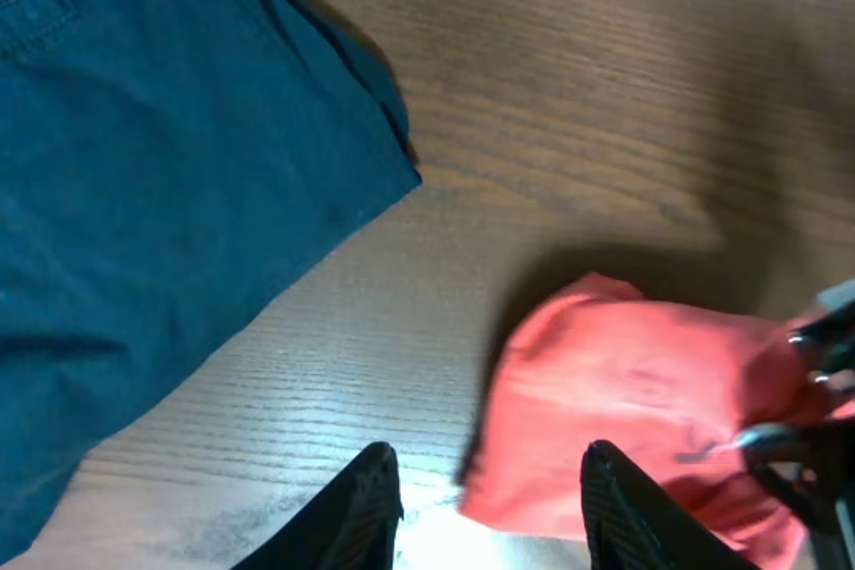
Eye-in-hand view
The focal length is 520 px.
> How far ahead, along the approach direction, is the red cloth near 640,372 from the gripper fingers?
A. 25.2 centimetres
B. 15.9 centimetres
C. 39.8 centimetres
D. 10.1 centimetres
B. 15.9 centimetres
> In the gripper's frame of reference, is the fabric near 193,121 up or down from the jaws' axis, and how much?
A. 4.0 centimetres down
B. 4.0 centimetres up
B. 4.0 centimetres up
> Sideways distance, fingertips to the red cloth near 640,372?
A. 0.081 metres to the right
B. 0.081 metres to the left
A. 0.081 metres to the right
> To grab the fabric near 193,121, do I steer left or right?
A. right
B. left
B. left
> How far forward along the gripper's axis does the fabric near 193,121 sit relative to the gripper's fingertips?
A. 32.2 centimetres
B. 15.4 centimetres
B. 15.4 centimetres
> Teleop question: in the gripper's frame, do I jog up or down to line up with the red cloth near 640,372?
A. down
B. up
A. down
